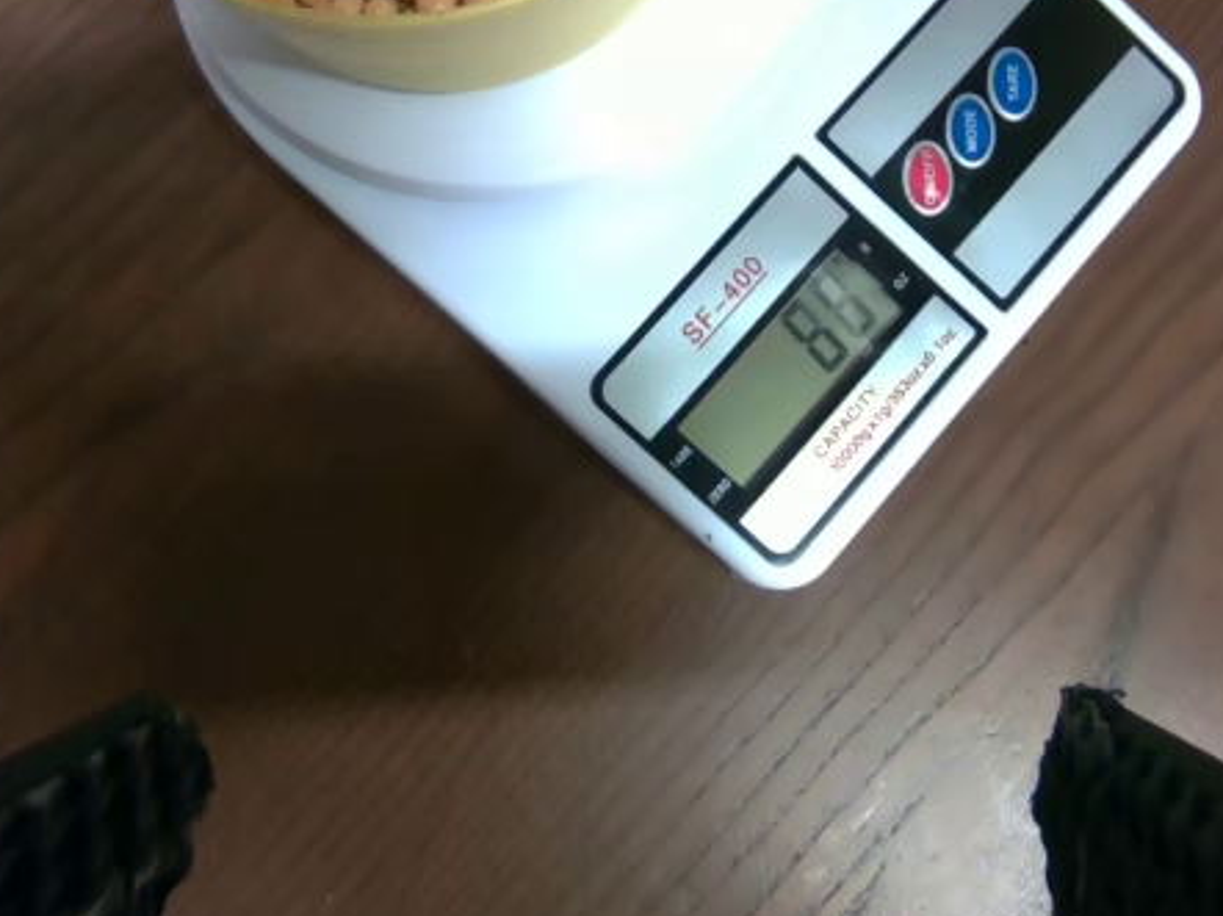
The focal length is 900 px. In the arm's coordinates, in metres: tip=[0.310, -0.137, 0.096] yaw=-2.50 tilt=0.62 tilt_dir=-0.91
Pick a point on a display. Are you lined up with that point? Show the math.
Display: pixel (809, 347)
Spot straight below the gripper: (633, 668)
Error right in the picture ≈ 0.036 m
Error up in the picture ≈ 0.067 m
Picture right, in the arm's axes = (cos(yaw), sin(yaw)) = (cos(-2.50), sin(-2.50)) = (-0.801, -0.598)
Picture up, in the arm's axes = (-sin(yaw), cos(yaw)) = (0.598, -0.801)
Move = error right × picture right + error up × picture up = 0.036 × (-0.801, -0.598) + 0.067 × (0.598, -0.801) = (0.011, -0.075) m
New position = tip + move = (0.310, -0.137) + (0.011, -0.075) = (0.321, -0.212) m
Length of the move = √(0.011² + (-0.075)²) = 0.076 m
Lined up (within 0.02 m)? 0.076 ≥ 0.02, so no
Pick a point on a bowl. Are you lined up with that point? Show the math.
Bowl: pixel (485, 45)
Spot straight below the gripper: (633, 668)
Error right in the picture ≈ -0.025 m
Error up in the picture ≈ 0.107 m
Picture right, in the arm's axes = (cos(yaw), sin(yaw)) = (cos(-2.50), sin(-2.50)) = (-0.801, -0.598)
Picture up, in the arm's axes = (-sin(yaw), cos(yaw)) = (0.598, -0.801)
Move = error right × picture right + error up × picture up = -0.025 × (-0.801, -0.598) + 0.107 × (0.598, -0.801) = (0.084, -0.071) m
New position = tip + move = (0.310, -0.137) + (0.084, -0.071) = (0.394, -0.208) m
Length of the move = √(0.084² + (-0.071)²) = 0.110 m
Lined up (within 0.02 m)? 0.110 ≥ 0.02, so no
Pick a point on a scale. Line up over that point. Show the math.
Scale: pixel (748, 225)
Spot straight below the gripper: (633, 668)
Error right in the picture ≈ 0.024 m
Error up in the picture ≈ 0.092 m
Picture right, in the arm's axes = (cos(yaw), sin(yaw)) = (cos(-2.50), sin(-2.50)) = (-0.801, -0.598)
Picture up, in the arm's axes = (-sin(yaw), cos(yaw)) = (0.598, -0.801)
Move = error right × picture right + error up × picture up = 0.024 × (-0.801, -0.598) + 0.092 × (0.598, -0.801) = (0.036, -0.088) m
New position = tip + move = (0.310, -0.137) + (0.036, -0.088) = (0.346, -0.225) m
Length of the move = √(0.036² + (-0.088)²) = 0.095 m
Already lined up (within 0.02 m)? 0.095 ≥ 0.02, so no
